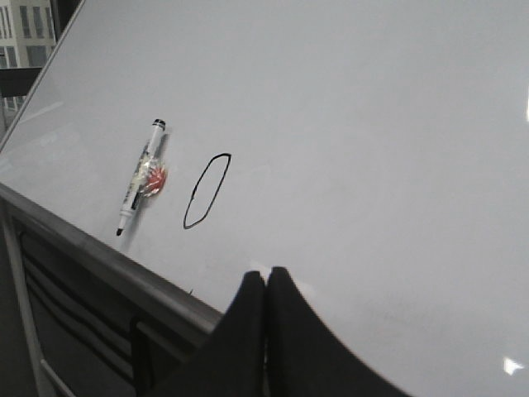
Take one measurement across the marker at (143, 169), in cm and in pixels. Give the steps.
True size ≈ 13.7 cm
Edges: (118, 235), (162, 121)
Size in pixels = sqrt((162 - 118)^2 + (235 - 121)^2) = 122 px
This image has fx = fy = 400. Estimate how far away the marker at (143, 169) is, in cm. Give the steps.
Depth = focal length * true size / size in pixels = 400 * 13.7 / 122 = 44.9 cm
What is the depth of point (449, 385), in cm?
24.0
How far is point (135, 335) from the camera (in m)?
0.54
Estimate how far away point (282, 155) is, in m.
0.37
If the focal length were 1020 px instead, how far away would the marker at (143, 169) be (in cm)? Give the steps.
Depth = focal length * true size / size in pixels = 1020 * 13.7 / 122 = 114.5 cm
